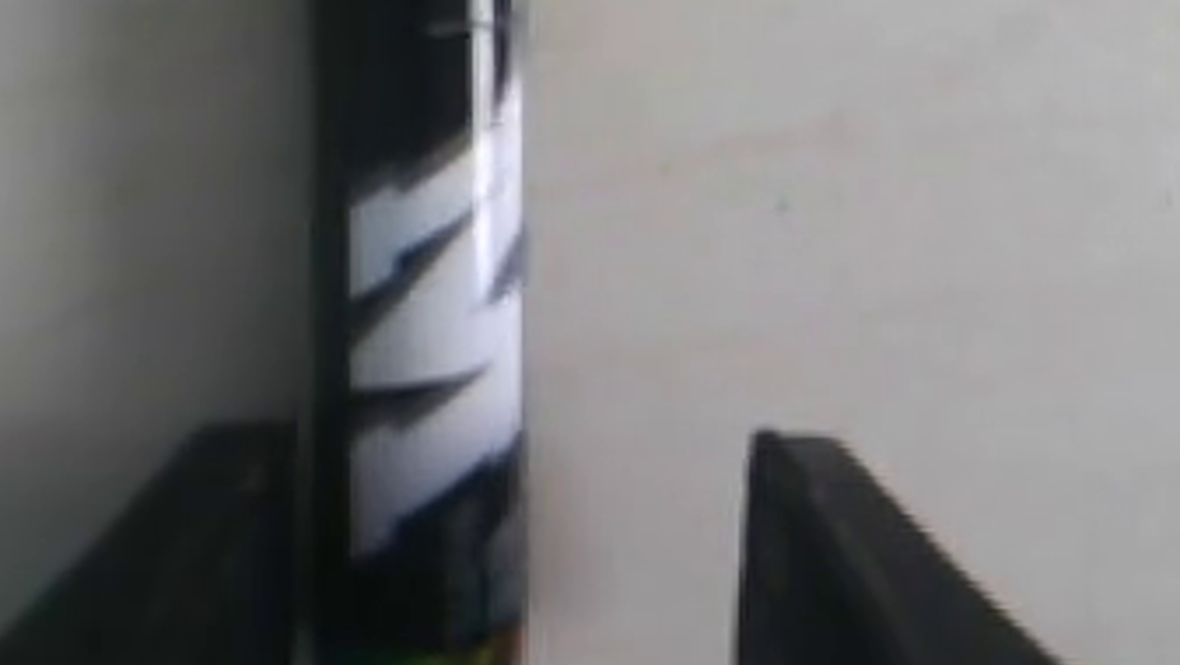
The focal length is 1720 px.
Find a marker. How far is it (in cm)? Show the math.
Position in the image: (421, 40)
Edges: (313, 269), (523, 269)
Apparent size = 523 - 313 = 210 px
Physical size ≈ 1.3 cm
Distance from the camera = focal length · physical size / apparent size = 1720 · 1.3 / 210 = 10.6 cm
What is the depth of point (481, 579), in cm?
11.2
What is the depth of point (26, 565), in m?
0.118
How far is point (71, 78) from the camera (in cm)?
11.4
